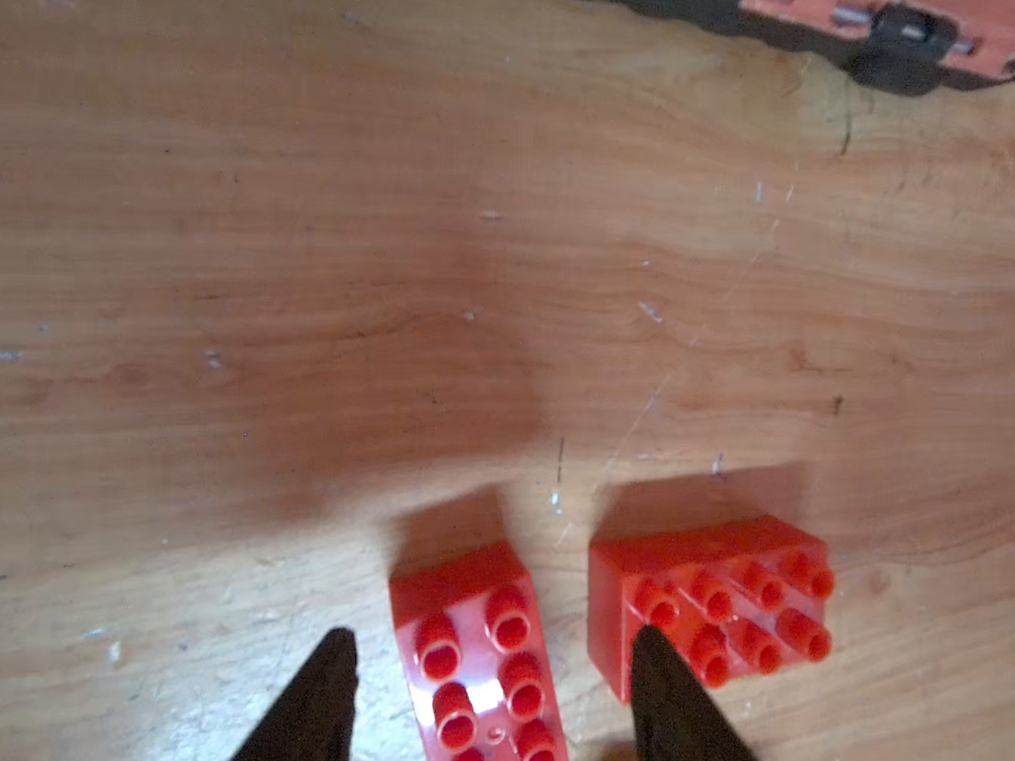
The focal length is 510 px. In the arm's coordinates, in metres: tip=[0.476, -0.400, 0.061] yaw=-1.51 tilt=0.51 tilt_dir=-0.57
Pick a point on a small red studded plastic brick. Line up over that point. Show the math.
Small red studded plastic brick: at (467, 618)
Spot straight below the gripper: (466, 605)
Gap right in the image ≈ 0.000 m
Gap up in the image ≈ -0.003 m
Image right, in the arm's axes = (cos(yaw), sin(yaw)) = (cos(-1.51), sin(-1.51)) = (0.061, -0.998)
Image up, in the arm's axes = (-sin(yaw), cos(yaw)) = (0.998, 0.061)
Move = gap right × image right + gap up × image up = 0.000 × (0.061, -0.998) + (-0.003) × (0.998, 0.061) = (-0.003, 0.000) m
Target = tip + move = (0.476, -0.400) + (-0.003, 0.000) = (0.473, -0.400) m
Distance to move = √((-0.003)² + 0.000²) = 0.003 m
Lined up to begin with (within 0.02 m)? 0.003 < 0.02, so yes
